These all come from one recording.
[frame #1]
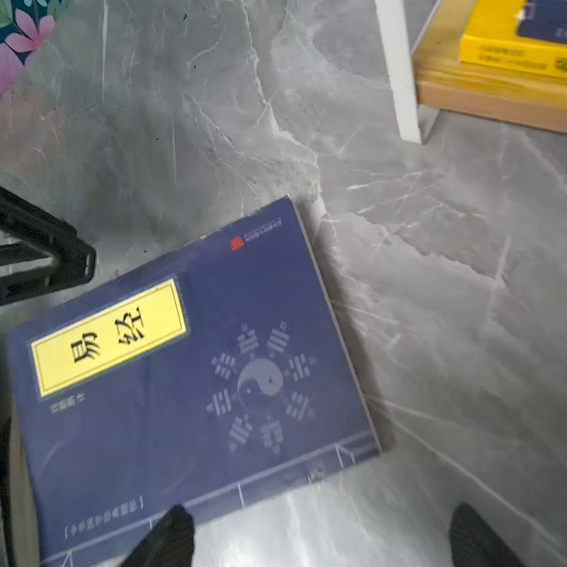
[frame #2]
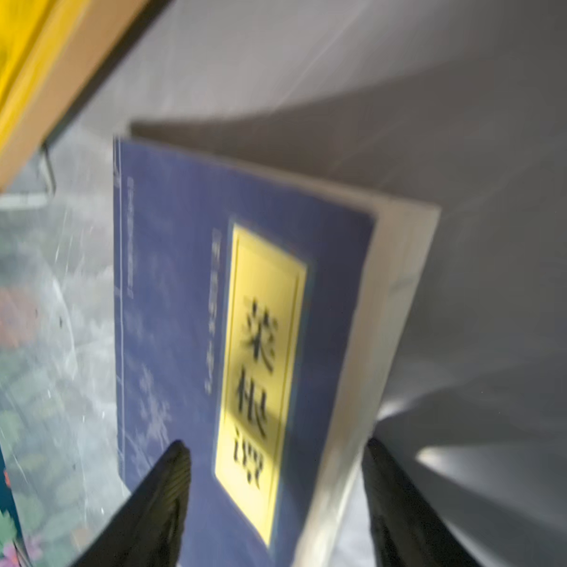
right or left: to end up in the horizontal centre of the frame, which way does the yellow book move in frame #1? left
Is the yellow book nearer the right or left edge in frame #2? left
